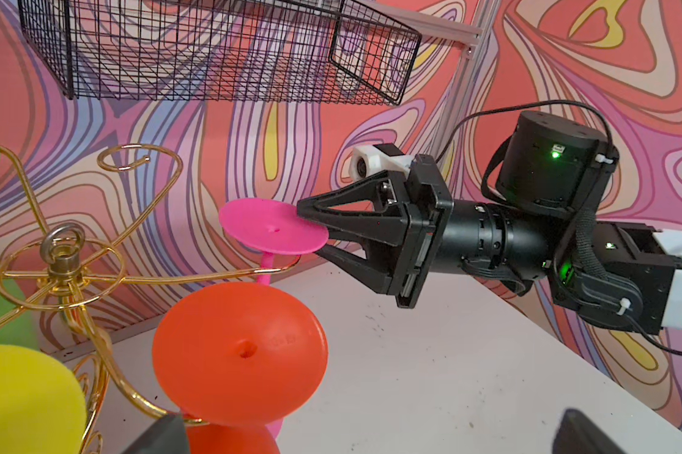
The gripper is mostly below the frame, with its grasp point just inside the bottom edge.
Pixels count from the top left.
Is the pink foot disc less than 0.09 metres away from the gripper tips or not?
no

